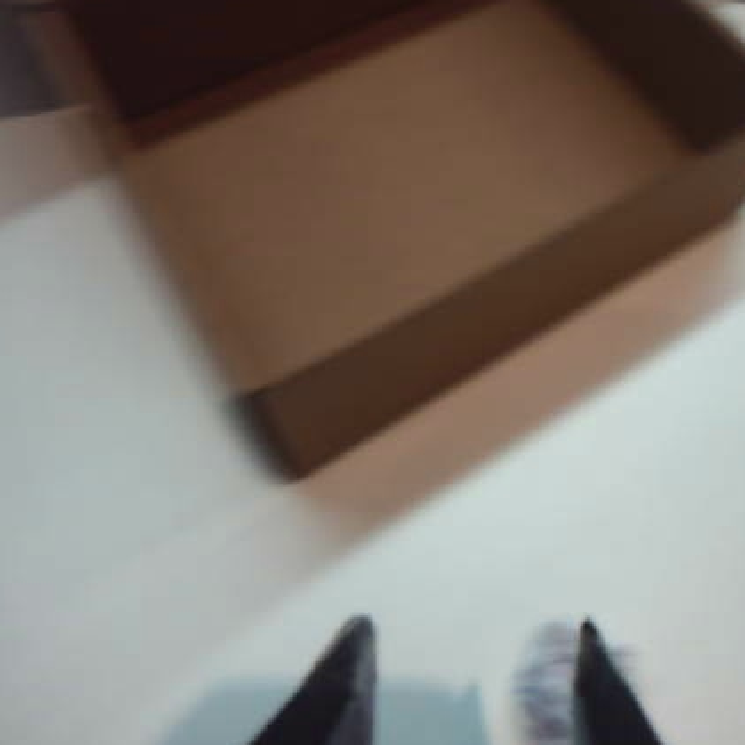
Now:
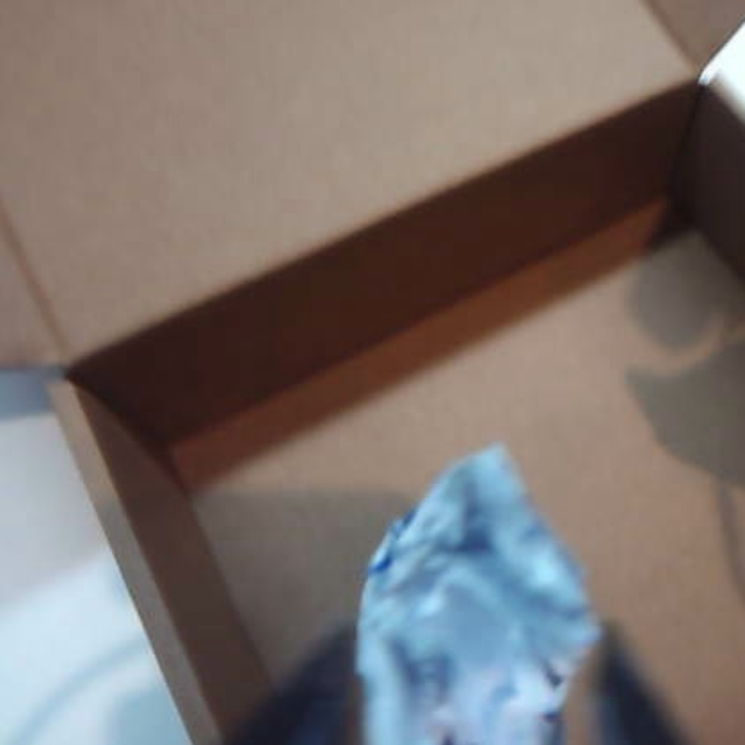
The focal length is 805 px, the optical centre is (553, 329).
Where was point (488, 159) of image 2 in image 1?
out of view
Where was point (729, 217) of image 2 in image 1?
out of view
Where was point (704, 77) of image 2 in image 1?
out of view
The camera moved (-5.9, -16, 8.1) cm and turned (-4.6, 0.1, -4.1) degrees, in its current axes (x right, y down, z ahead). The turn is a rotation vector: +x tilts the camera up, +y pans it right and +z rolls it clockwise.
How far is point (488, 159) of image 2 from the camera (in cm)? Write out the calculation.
Same point in image 1: out of view, so can't triangulate
Depth by eye ~ 23.2 cm
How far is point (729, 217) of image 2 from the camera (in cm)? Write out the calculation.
Same point in image 1: out of view, so can't triangulate
Depth by eye ~ 27.7 cm
